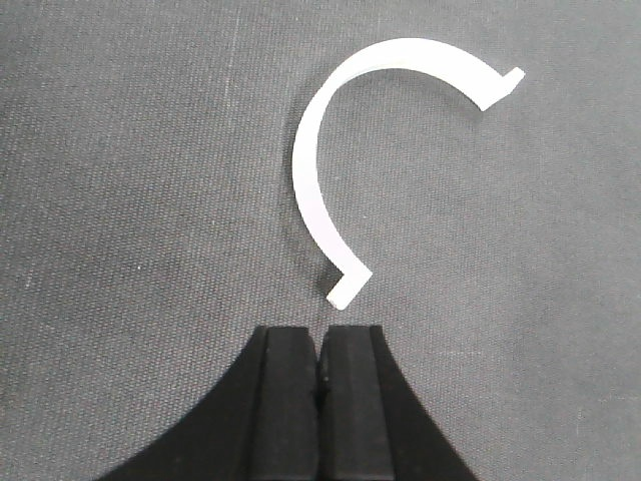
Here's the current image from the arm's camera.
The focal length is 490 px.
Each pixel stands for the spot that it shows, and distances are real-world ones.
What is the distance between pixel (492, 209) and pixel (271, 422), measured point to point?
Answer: 27.3 cm.
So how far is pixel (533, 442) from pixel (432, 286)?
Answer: 11.5 cm.
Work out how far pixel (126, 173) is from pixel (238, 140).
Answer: 6.1 cm.
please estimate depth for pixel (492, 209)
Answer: 31.9 cm.
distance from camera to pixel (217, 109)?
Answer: 27.0 cm.
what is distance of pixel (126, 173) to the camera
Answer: 24.9 cm.
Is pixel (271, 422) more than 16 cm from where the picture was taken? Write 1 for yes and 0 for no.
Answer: 0
